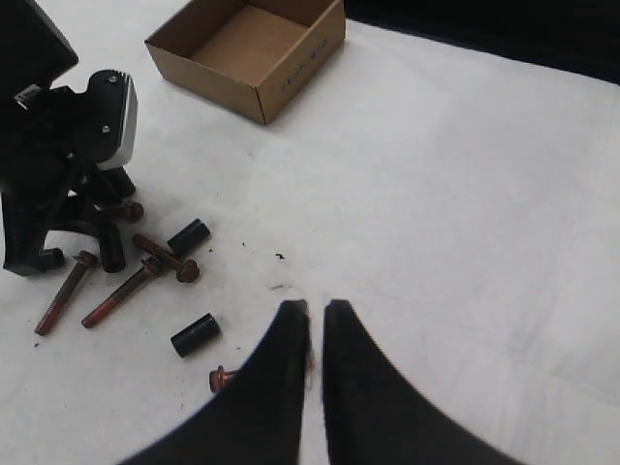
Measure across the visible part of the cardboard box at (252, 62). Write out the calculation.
Actual size: about 18.5 cm
Endpoints: (154, 62), (325, 62)
Apparent size = 325 - 154 = 171 px
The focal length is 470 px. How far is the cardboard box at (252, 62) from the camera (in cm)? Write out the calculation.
Distance = focal length * actual size / apparent size = 470 * 18.5 / 171 = 50.8 cm
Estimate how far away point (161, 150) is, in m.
0.49
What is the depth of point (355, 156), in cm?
45.7
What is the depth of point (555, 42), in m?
0.53
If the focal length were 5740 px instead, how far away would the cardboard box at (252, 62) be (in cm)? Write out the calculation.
Distance = focal length * actual size / apparent size = 5740 * 18.5 / 171 = 621.0 cm
